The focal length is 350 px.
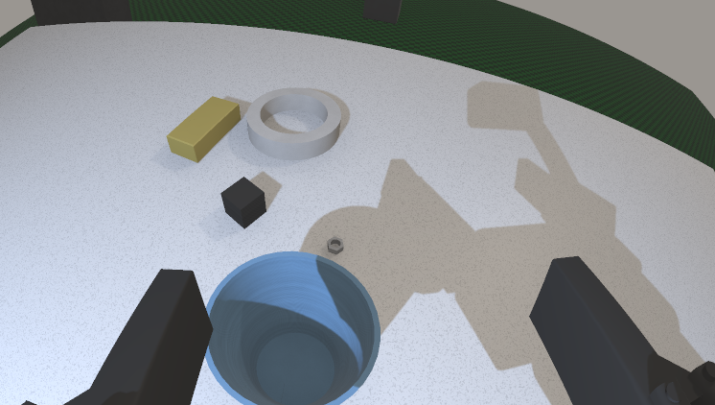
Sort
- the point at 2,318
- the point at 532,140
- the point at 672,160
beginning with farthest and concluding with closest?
the point at 672,160 > the point at 532,140 > the point at 2,318

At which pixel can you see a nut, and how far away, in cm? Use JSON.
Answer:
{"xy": [337, 242], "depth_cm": 30.4}

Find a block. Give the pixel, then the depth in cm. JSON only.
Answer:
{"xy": [203, 129], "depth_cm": 34.5}

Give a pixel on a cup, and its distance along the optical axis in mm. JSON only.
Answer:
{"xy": [291, 334], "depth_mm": 245}

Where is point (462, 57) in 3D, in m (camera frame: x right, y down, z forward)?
(0.743, -1.011, 2.269)

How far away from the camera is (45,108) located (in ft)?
1.260

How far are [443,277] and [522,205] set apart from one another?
14.3 centimetres

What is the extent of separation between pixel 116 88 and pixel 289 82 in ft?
0.884

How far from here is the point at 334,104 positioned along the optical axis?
400mm

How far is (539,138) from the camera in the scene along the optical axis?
0.458 metres

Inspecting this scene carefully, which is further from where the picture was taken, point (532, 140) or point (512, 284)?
point (532, 140)

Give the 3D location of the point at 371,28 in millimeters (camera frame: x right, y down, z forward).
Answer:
(112, -1277, 2391)

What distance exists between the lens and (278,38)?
1.821 ft

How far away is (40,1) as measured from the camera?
51.04 inches

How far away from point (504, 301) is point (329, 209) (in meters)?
0.182

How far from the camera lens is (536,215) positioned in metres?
0.359

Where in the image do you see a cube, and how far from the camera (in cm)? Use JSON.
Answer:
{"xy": [243, 202], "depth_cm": 28.9}

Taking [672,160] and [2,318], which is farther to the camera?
[672,160]

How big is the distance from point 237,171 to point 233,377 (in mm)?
231

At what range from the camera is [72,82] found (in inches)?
17.05

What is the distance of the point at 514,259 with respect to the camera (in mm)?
318
